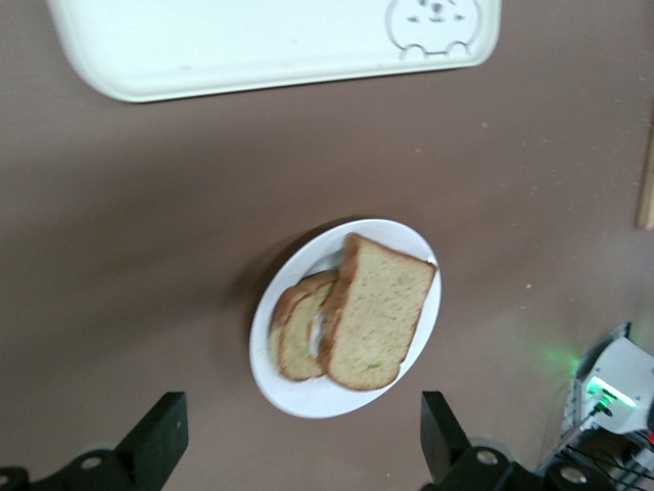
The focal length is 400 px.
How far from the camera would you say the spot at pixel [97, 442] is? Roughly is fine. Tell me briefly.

It's about 34 cm away.

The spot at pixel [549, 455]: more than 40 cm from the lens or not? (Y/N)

Y.

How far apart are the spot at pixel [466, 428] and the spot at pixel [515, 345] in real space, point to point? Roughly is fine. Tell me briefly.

The distance is about 16 cm.

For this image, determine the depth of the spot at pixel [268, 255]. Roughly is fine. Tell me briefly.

37 cm.

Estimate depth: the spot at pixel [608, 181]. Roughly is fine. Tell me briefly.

61 cm or so.

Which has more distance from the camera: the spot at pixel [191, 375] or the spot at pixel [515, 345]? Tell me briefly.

It would be the spot at pixel [515, 345].

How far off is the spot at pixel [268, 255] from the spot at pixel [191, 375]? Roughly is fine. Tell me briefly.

The distance is about 13 cm.

